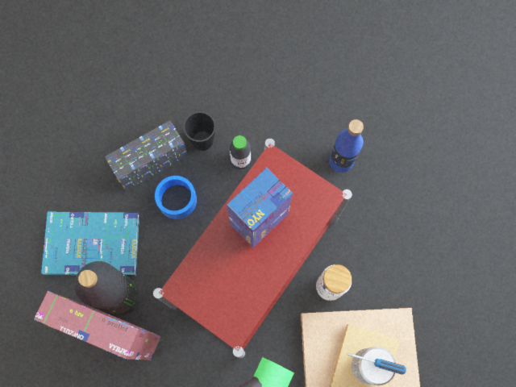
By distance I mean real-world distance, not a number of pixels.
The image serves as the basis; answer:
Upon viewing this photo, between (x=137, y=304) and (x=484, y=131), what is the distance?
93.5 centimetres

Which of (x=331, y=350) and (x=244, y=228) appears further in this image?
(x=331, y=350)

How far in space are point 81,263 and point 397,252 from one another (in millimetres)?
733

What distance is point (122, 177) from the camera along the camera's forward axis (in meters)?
1.431

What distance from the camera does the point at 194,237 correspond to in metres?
1.495

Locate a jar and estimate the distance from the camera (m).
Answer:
(334, 282), 1.331 m

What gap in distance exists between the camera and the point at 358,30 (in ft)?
5.378

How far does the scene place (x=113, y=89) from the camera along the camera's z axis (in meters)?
1.591

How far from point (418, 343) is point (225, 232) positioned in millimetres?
536

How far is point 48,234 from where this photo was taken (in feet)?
4.834

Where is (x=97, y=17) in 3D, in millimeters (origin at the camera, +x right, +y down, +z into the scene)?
(-415, -456, 1644)

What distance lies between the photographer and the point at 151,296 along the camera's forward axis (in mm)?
1458

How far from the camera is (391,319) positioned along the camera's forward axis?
4.640 feet

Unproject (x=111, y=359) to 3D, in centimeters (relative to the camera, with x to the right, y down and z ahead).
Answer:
(-32.8, 37.1, 142.1)

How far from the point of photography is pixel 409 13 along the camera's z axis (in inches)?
65.08

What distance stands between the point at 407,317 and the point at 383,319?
0.055 metres

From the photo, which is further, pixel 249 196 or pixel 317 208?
pixel 317 208

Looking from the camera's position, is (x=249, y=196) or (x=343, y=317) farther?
(x=343, y=317)
